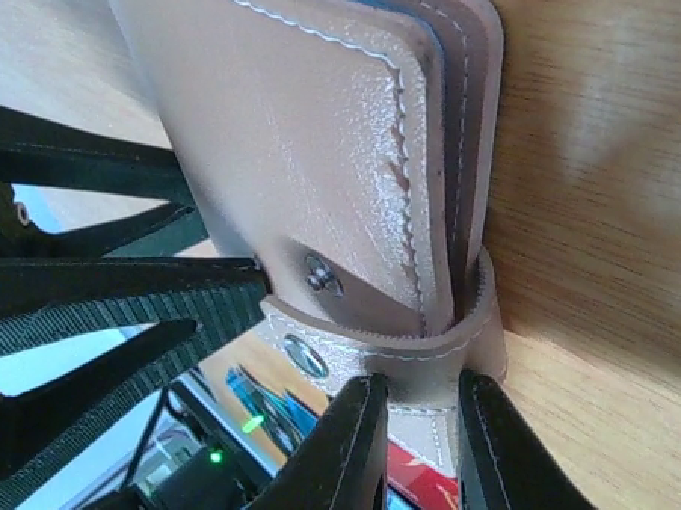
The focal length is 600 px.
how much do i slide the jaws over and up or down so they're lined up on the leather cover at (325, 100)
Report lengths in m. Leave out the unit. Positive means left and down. +0.011, -0.052
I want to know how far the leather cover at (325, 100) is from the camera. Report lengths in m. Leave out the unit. 0.069
